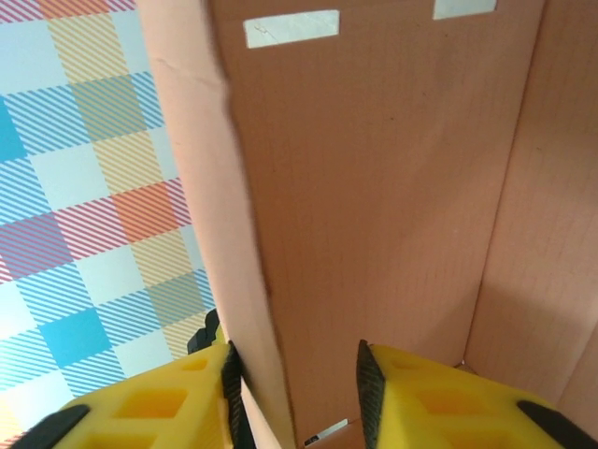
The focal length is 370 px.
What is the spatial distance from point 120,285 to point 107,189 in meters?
0.169

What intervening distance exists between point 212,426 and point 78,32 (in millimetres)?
645

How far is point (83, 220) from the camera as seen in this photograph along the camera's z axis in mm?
591

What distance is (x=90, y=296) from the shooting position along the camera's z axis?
0.620 m

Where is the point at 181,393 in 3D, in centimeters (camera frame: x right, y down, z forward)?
(-2.1, 3.1, 6.8)

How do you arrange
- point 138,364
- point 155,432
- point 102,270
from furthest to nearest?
point 138,364 → point 102,270 → point 155,432

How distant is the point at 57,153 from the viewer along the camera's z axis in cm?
55.6

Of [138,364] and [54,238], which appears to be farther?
[138,364]

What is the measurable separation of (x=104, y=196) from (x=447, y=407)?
2.079 feet

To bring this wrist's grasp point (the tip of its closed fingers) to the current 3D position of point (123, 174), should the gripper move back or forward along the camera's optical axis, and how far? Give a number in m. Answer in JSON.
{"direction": "forward", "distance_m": 0.508}

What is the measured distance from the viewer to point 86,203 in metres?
0.588

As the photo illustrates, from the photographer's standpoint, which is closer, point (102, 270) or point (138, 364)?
point (102, 270)

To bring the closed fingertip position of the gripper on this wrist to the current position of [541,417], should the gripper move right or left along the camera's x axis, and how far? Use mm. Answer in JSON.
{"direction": "right", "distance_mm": 37}

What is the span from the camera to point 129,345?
66.6cm

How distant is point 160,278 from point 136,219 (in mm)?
115

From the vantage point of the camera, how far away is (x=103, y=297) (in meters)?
0.629

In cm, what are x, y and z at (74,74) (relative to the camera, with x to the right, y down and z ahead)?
(-33.0, -22.6, 54.4)

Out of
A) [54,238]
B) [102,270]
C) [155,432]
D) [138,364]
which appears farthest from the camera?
[138,364]

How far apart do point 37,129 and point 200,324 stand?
42.6 centimetres

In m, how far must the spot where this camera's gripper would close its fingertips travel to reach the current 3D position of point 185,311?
0.651

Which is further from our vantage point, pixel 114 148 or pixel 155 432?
pixel 114 148

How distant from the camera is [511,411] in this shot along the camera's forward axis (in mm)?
58

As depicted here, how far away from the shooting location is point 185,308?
0.695 m

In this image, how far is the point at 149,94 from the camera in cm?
59.1

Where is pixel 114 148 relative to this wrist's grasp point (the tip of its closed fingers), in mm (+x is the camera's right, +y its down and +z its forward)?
(-292, -160, 494)

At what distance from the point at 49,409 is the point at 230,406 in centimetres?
74.4

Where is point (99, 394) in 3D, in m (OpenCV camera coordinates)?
(-0.035, 0.031, 0.066)
